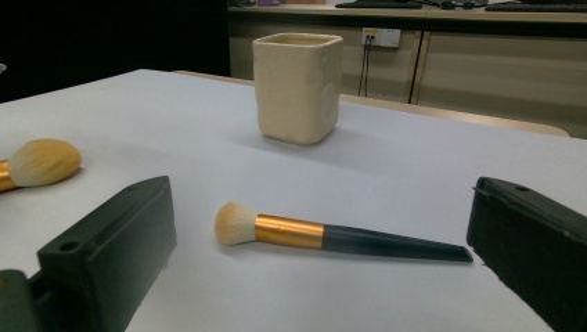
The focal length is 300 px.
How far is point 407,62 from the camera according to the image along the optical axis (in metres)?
1.421

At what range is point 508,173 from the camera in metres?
0.285

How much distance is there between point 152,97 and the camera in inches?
19.79

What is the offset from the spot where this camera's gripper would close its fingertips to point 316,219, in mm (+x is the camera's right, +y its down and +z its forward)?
(9, 35, 121)

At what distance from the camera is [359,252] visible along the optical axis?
0.199 m

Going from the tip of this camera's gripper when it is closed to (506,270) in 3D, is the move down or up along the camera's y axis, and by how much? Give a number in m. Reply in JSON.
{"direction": "down", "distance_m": 0.020}

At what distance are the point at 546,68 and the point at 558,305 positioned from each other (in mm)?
1518

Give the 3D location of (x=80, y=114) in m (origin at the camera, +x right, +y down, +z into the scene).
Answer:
(-0.314, -0.076, 0.442)

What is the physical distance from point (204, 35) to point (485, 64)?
1.270m

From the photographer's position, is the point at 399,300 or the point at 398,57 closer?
the point at 399,300

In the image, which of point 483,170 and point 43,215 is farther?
point 483,170

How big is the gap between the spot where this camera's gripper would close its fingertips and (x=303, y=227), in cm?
9.7

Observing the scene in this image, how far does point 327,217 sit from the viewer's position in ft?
0.772

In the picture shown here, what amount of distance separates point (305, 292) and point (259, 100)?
22.1 centimetres

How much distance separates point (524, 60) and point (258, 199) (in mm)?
1425

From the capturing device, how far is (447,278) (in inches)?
7.24

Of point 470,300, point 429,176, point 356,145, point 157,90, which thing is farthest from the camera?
point 157,90

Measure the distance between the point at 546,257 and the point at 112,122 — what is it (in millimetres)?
464

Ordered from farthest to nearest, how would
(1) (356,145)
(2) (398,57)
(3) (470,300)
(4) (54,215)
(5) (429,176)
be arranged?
(2) (398,57) > (1) (356,145) > (5) (429,176) > (4) (54,215) > (3) (470,300)

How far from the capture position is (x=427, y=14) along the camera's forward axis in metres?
1.112

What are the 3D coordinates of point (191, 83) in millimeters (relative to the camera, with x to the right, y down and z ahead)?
(-193, -156, 572)

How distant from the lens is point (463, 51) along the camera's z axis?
1.301 meters

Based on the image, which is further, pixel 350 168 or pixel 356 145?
pixel 356 145

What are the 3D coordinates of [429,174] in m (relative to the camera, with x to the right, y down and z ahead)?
(0.130, 0.009, 0.286)

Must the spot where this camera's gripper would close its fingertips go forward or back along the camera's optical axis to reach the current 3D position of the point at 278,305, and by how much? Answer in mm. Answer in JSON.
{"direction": "forward", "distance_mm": 58}

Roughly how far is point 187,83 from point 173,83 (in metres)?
0.027

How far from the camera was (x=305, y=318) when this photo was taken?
0.163 m
